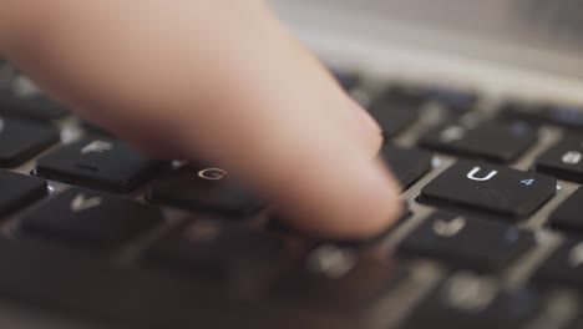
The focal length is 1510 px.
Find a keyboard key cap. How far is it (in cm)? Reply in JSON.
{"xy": [219, 252], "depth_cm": 16.8}
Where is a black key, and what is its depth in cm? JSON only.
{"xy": [90, 218], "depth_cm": 17.7}
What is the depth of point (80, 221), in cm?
17.6
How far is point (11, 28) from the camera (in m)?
0.180
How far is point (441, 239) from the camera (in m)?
0.174
